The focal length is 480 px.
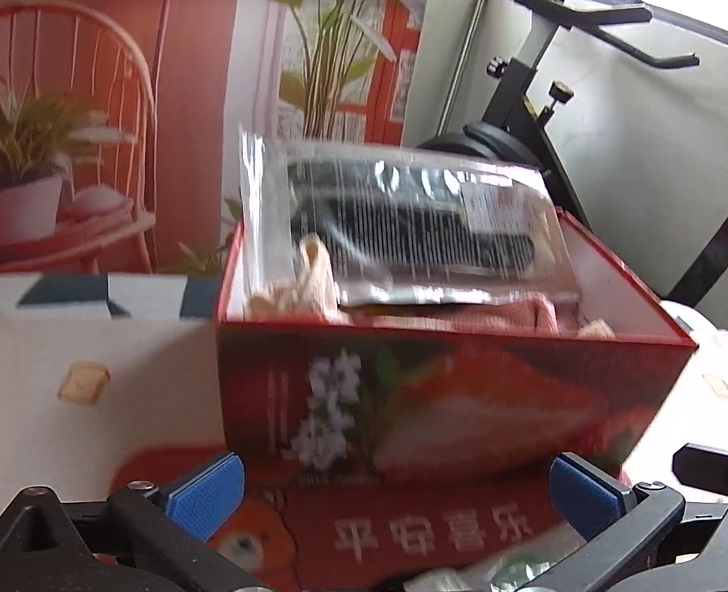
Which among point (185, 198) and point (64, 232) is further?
point (185, 198)

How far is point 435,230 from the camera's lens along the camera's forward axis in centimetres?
38.1

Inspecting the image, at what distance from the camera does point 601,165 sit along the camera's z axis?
3.781 ft

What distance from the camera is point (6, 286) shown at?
1.444 feet

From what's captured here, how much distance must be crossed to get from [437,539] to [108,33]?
688mm

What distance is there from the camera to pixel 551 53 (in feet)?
3.825

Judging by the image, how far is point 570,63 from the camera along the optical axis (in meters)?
1.136

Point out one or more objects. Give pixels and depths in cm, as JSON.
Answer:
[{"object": "patterned tablecloth", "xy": [17, 398], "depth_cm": 31.2}, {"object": "red printed cloth", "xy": [430, 537], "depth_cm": 27.4}, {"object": "red box", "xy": [443, 398], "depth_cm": 26.4}, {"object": "exercise bike", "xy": [716, 253], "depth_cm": 73.8}]

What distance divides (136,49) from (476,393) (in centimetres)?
62.6

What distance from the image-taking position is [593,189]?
118.7 cm

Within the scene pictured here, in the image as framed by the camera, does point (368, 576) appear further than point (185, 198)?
No

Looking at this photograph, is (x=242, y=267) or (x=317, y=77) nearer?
(x=242, y=267)

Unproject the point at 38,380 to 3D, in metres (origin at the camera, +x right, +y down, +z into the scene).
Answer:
(-0.275, 0.063, 0.334)

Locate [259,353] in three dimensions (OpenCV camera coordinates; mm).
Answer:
(-52, 28, 234)

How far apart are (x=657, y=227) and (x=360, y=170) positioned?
995mm

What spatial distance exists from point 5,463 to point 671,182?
131.3 centimetres

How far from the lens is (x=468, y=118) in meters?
1.402

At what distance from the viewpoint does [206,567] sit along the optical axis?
0.065 m
